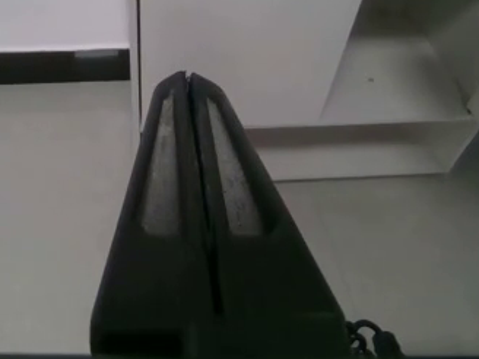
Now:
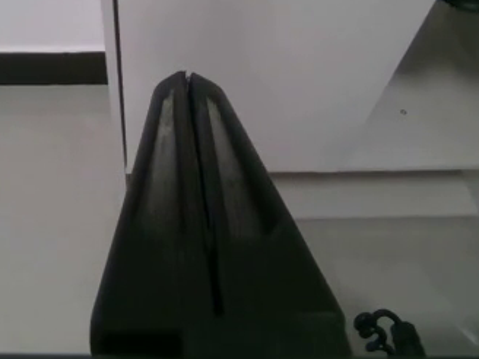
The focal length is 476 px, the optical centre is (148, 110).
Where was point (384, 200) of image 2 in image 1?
[360, 161]
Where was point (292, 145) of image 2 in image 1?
[279, 98]
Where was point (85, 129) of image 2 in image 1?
[98, 115]
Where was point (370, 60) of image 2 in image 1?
[333, 15]
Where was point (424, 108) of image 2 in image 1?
[385, 76]
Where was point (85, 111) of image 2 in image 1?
[97, 101]
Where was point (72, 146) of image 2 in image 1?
[88, 129]
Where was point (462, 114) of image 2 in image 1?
[416, 79]
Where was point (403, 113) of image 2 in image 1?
[368, 79]
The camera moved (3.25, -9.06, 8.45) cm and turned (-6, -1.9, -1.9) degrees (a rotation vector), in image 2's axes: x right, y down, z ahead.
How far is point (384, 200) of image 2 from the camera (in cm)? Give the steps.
Same point in image 1: (360, 161)
Lens distortion: small
With the camera's turn undone = (360, 161) rotated by (6, 1.9, 1.9) degrees = (377, 119)
Shift in y = 119 − 200 = -81 px
Pixels from centre = 119 − 110 = 9 px
Depth = (focal length × move down − pixels from centre × move ahead) / shift = (476 × (-9.06) − 9 × 8.45) / (-81) = (-4312.56 − 76.05) / (-81) = -4388.61 / (-81) = 54.2 cm
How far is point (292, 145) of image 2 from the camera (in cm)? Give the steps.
Same point in image 1: (279, 98)
Lens distortion: small
With the camera's turn undone = (279, 98) rotated by (6, 1.9, 1.9) degrees = (298, 52)
Shift in y = 52 − 145 = -93 px
Pixels from centre = 52 − 110 = -58 px
Depth = (focal length × move down − pixels from centre × move ahead) / shift = (476 × (-9.06) − (-58) × 8.45) / (-93) = (-4312.56 − (-490.1)) / (-93) = -3822.46 / (-93) = 41.1 cm
